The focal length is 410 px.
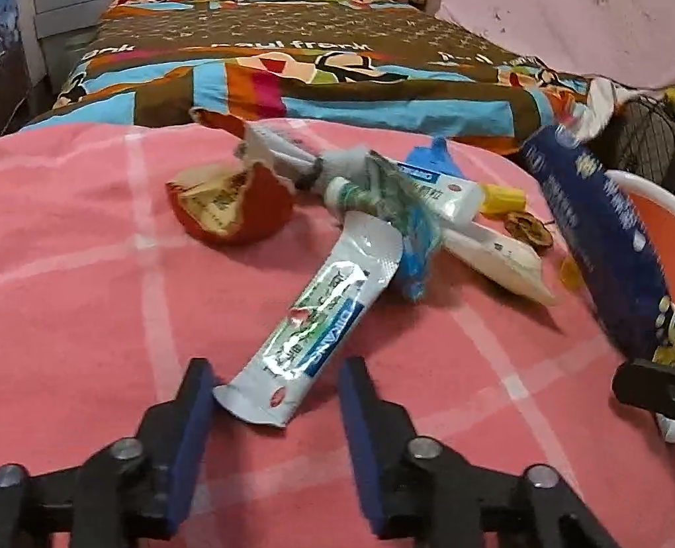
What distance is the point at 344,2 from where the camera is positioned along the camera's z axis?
146.9 cm

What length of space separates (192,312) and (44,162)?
14.9 cm

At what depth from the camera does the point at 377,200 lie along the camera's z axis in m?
0.151

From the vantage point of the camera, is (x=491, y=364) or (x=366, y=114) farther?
(x=366, y=114)

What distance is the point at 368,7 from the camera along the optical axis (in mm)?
1425

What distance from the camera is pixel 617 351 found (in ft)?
0.499

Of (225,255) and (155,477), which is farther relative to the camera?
(225,255)

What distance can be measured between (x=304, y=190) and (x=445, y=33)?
129.3cm

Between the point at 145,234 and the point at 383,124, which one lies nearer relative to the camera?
the point at 145,234

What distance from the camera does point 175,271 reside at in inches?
5.59

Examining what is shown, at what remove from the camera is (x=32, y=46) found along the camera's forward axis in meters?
1.195

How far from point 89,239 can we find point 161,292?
48 millimetres

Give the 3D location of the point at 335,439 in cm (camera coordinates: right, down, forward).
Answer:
(0.1, 4.6, 10.8)

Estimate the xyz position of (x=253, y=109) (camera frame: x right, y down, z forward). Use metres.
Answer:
(-0.099, -0.202, 0.463)

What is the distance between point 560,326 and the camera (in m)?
0.154

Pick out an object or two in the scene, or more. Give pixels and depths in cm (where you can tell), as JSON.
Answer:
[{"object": "pink blanket", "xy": [16, 347], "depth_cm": 10.7}, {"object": "colourful cover", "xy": [314, 62]}, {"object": "red torn packet", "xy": [231, 204]}]

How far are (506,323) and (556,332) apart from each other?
2.8 centimetres

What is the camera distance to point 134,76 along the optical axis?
0.570 metres
